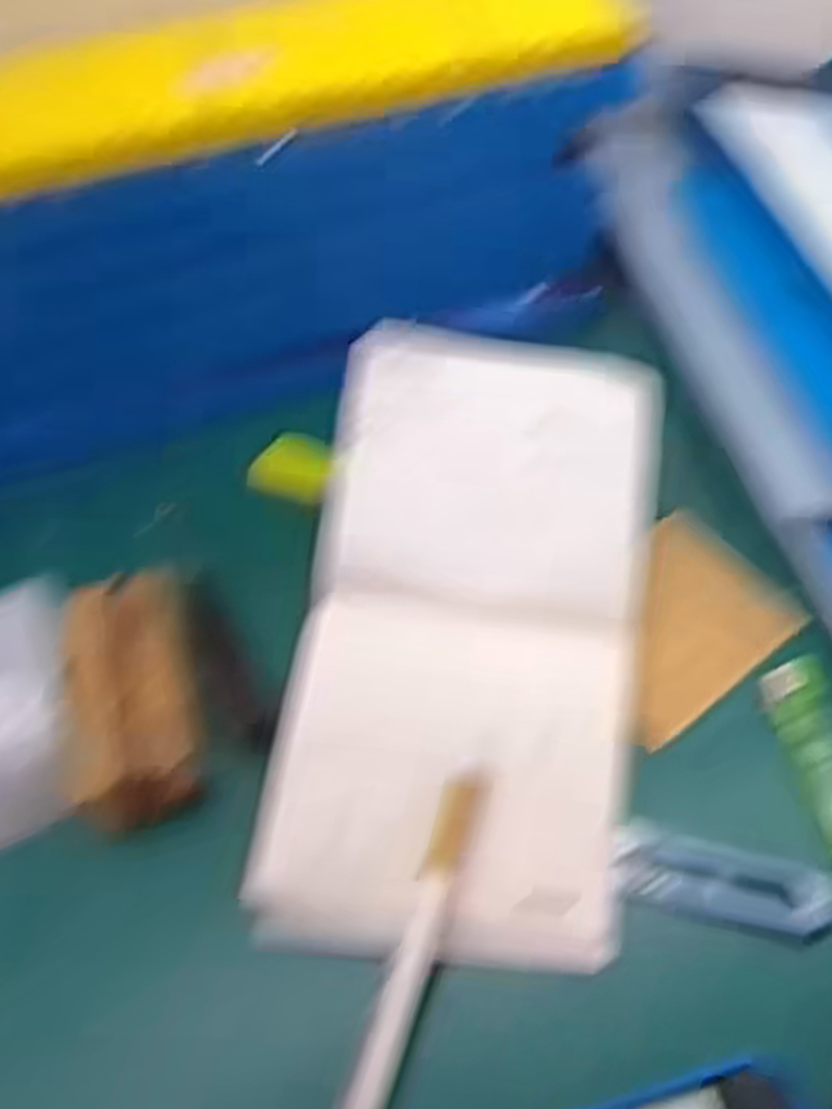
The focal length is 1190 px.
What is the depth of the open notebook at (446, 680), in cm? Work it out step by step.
Endpoints: (541, 345), (446, 961)
True size ~ 24.4 cm
Size in pixels = sqrt((541 - 446)**2 + (961 - 345)**2) = 623 px
Depth = focal length * true size / size in pixels = 1190 * 24.4 / 623 = 46.6 cm
